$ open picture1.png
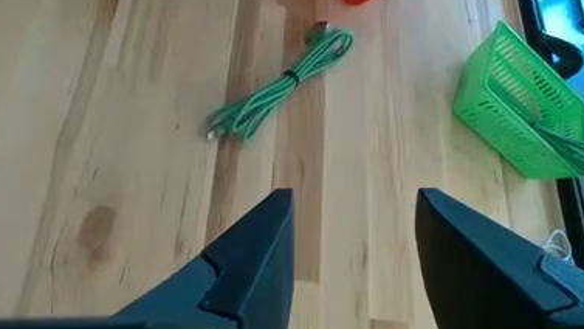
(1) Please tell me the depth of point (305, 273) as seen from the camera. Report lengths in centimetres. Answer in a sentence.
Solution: Relative to the camera, point (305, 273) sits at a depth of 36.2 cm.
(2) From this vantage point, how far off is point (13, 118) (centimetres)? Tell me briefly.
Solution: The range from the camera to point (13, 118) is 29.4 cm.
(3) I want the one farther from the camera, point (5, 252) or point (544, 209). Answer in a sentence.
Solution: In terms of distance to the camera, between point (5, 252) and point (544, 209) the larger belongs to point (544, 209).
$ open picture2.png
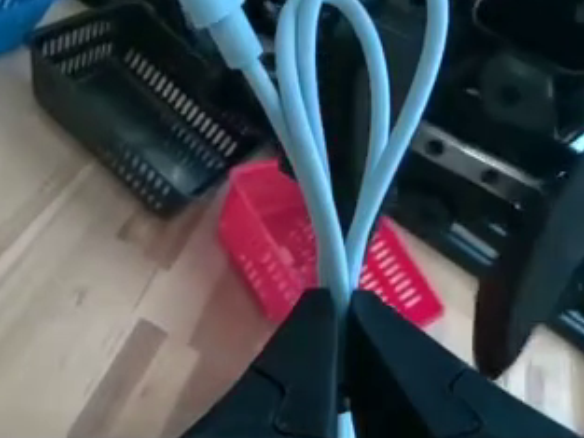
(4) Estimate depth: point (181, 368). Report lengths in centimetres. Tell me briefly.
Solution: The range from the camera to point (181, 368) is 37.3 cm.
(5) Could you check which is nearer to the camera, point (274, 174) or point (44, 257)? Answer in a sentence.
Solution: Comparing point (274, 174) and point (44, 257), the smaller distance from the camera belongs to point (44, 257).
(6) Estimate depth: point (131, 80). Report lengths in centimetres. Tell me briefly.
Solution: Point (131, 80) is at a depth of 47.6 cm.
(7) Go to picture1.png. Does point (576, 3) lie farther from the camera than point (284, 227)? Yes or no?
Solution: Yes
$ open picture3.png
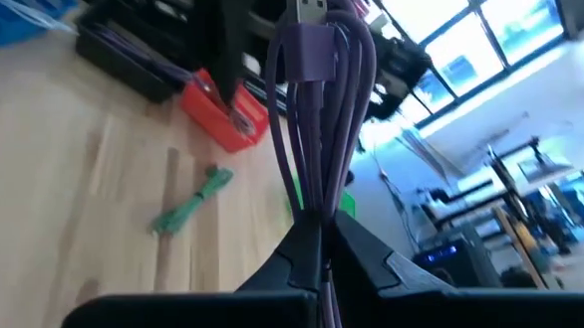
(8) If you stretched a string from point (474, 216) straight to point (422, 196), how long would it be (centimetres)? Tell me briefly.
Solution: The distance from point (474, 216) to point (422, 196) is 65.8 cm.
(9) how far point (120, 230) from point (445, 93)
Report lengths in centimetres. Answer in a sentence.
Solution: In the real scene, point (120, 230) and point (445, 93) are separated by 429.6 cm, point to point.
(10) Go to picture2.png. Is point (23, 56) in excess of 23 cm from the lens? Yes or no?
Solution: Yes
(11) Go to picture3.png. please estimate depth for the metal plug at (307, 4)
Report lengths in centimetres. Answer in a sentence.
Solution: The distance from the camera to the metal plug at (307, 4) is 9.1 cm.
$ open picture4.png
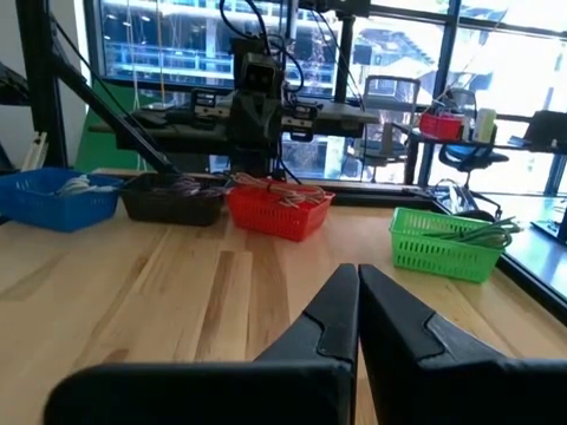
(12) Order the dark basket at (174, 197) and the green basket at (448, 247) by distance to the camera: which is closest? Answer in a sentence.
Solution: Of the green basket at (448, 247) and the dark basket at (174, 197), the one nearer the lens is the green basket.
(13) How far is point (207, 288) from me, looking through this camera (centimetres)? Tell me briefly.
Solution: Point (207, 288) is at a depth of 46.3 cm.
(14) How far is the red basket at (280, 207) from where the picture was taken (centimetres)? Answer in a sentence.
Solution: The red basket at (280, 207) lies at roughly 58.1 cm from the camera.
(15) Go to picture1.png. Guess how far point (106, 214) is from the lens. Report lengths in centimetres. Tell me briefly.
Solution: In camera coordinates, point (106, 214) has a depth of 30.5 cm.
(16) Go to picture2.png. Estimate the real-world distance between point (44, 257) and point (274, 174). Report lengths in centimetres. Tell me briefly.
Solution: The straight-line distance between point (44, 257) and point (274, 174) is 16.7 cm.
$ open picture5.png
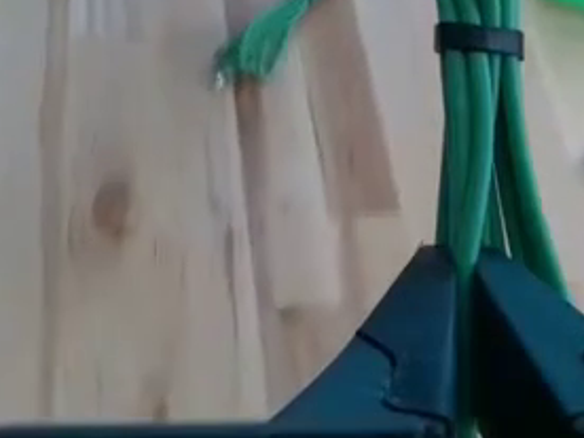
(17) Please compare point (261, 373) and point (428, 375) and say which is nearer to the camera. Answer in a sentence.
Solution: Looking at point (261, 373) and point (428, 375), what sits nearer the lens is point (428, 375).
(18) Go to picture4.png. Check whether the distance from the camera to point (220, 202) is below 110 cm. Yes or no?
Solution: Yes
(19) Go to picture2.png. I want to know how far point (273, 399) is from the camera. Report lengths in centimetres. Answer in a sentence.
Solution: Relative to the camera, point (273, 399) sits at a depth of 6.6 cm.
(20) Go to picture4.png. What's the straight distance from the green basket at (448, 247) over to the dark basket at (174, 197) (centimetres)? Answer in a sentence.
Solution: The estimated distance from the dark basket at (174, 197) to the green basket at (448, 247) is 41.0 cm.
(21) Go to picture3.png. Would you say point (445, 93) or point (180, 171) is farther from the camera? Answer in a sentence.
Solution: Of the two, point (445, 93) and point (180, 171), the farther is point (445, 93).
